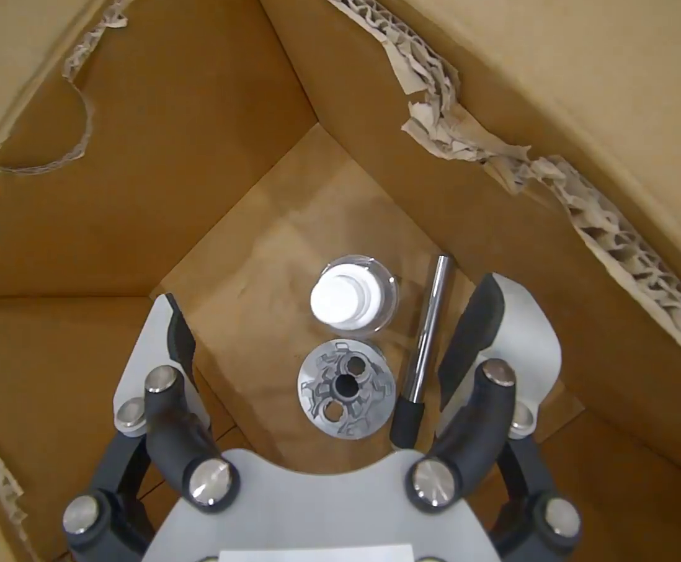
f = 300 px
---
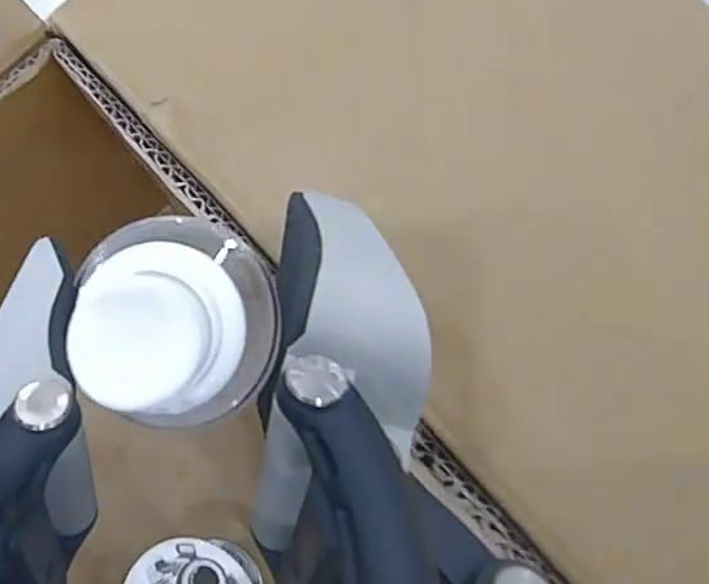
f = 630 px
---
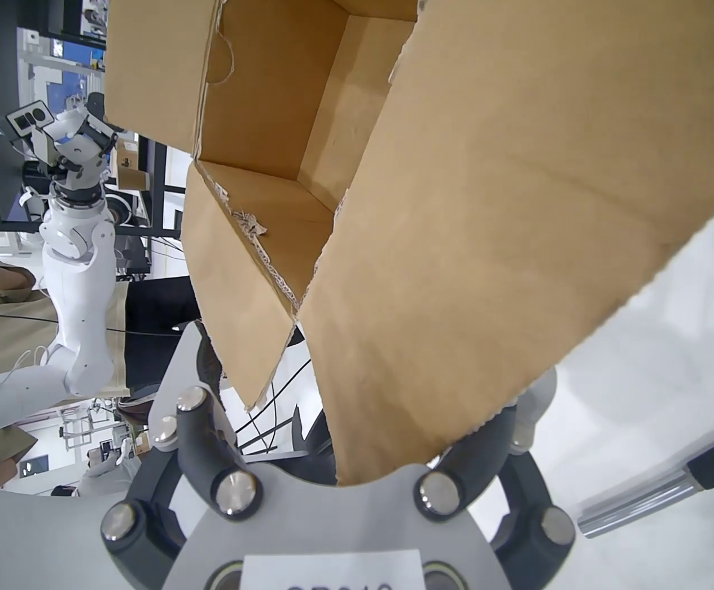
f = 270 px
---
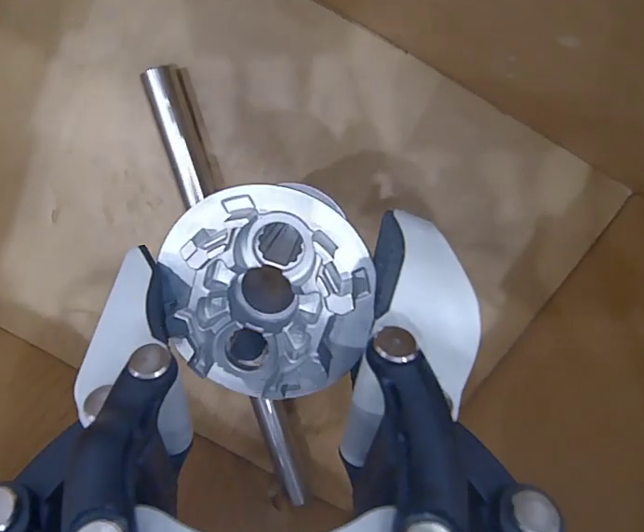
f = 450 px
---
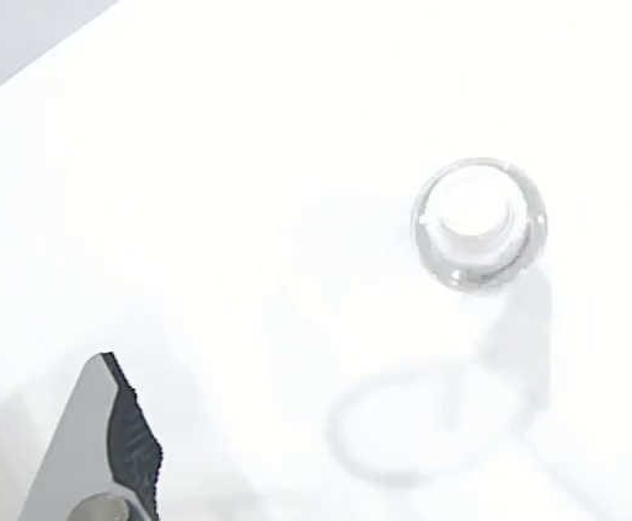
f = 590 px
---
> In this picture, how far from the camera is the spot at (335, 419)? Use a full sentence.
Measured from the camera, the spot at (335, 419) is 27.2 centimeters away.
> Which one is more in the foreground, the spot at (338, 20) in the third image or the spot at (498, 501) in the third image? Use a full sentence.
Between the spot at (338, 20) in the third image and the spot at (498, 501) in the third image, the one more in the foreground is the spot at (498, 501) in the third image.
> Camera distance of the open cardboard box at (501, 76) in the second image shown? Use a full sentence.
Looking through the camera, the open cardboard box at (501, 76) in the second image shown is about 17.6 centimeters away.
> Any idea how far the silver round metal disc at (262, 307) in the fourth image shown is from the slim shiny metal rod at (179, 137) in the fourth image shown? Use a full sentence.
The distance from the silver round metal disc at (262, 307) in the fourth image shown to the slim shiny metal rod at (179, 137) in the fourth image shown is 10.8 centimeters.
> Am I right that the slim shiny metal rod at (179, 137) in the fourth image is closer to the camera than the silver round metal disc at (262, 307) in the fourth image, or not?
No
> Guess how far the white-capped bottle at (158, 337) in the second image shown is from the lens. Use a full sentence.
The depth of the white-capped bottle at (158, 337) in the second image shown is 8.7 centimeters.
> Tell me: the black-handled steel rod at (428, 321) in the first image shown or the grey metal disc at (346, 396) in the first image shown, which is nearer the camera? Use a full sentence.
Of the black-handled steel rod at (428, 321) in the first image shown and the grey metal disc at (346, 396) in the first image shown, the camera is closer to the grey metal disc.
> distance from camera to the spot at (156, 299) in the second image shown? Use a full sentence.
The camera is separated from the spot at (156, 299) in the second image shown by 8.8 centimeters.
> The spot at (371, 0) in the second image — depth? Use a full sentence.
The spot at (371, 0) in the second image sits 18.2 centimeters from the camera.
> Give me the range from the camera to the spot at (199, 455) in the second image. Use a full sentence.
Along the camera's viewing axis, the spot at (199, 455) in the second image is 31.1 centimeters out.
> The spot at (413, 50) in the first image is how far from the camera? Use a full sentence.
The spot at (413, 50) in the first image has a depth from the camera of 7.7 centimeters.
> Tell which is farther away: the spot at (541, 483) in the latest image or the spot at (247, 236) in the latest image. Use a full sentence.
Of the spot at (541, 483) in the latest image and the spot at (247, 236) in the latest image, the one sitting further away is the spot at (247, 236) in the latest image.
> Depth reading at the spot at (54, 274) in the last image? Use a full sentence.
From the lens, the spot at (54, 274) in the last image is about 31.5 centimeters away.
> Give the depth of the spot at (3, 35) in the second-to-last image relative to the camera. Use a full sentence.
In camera coordinates, the spot at (3, 35) in the second-to-last image has a depth of 17.7 centimeters.
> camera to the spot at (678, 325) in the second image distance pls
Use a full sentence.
The spot at (678, 325) in the second image appears at a camera distance of 16.6 centimeters.
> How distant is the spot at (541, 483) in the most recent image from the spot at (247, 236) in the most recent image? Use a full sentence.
The direct distance between the spot at (247, 236) in the most recent image and the spot at (541, 483) in the most recent image works out to 17.1 centimeters.
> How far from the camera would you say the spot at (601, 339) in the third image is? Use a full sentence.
In camera coordinates, the spot at (601, 339) in the third image has a depth of 19.4 centimeters.
